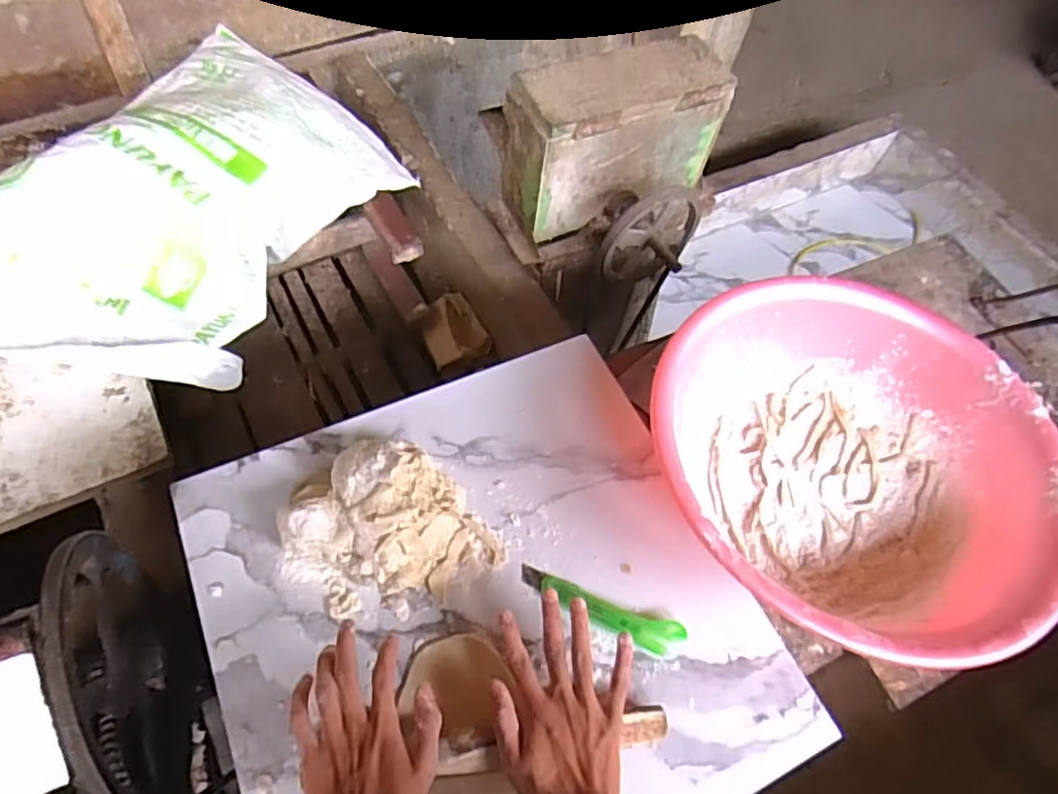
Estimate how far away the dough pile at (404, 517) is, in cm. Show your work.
Edges: (288, 580), (440, 466)
Actual size parallel to the image plane ≈ 18.4 cm
Size in pixels = √((440 - 288)² + (580 - 466)²) = 190 px
Focal length ≈ 650 px
Depth = focal length × actual size / size in pixels = 650 × 18.4 / 190 = 62.9 cm
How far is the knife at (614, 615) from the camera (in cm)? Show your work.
Edges: (521, 577), (687, 639)
Actual size parallel to the image plane ≈ 17.1 cm
Size in pixels = √((687 - 521)² + (639 - 577)²) = 177 px
Depth = focal length × actual size / size in pixels = 650 × 17.1 / 177 = 62.8 cm
